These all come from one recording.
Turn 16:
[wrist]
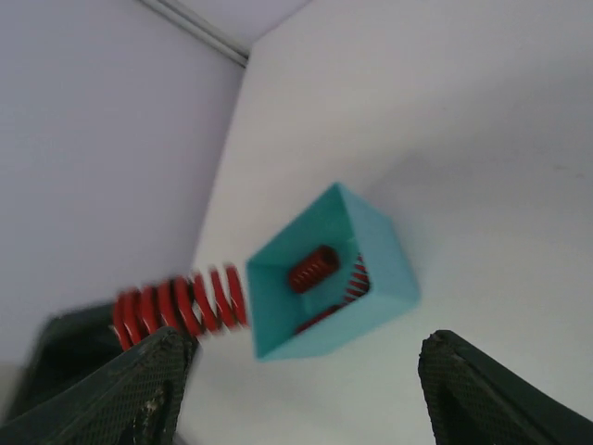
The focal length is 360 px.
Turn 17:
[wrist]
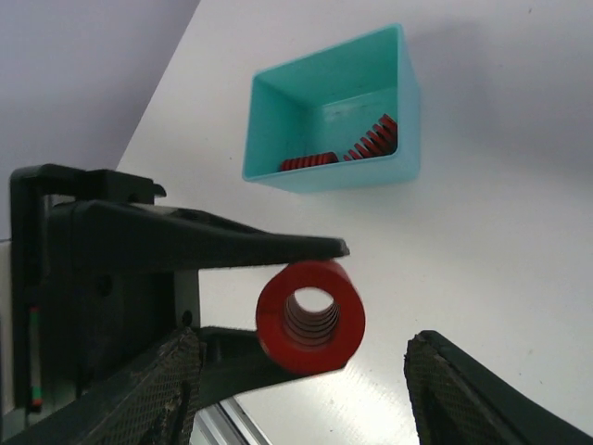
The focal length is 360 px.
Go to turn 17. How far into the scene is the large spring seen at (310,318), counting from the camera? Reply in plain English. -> Estimated at 11.7 cm.
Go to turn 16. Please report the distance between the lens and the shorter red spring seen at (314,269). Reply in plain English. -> It's roughly 36.7 cm from the lens.
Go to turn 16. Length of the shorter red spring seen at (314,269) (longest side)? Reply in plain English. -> It measures roughly 6.2 cm.
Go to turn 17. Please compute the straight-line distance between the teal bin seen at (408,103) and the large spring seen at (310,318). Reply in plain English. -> Just about 21.2 cm.
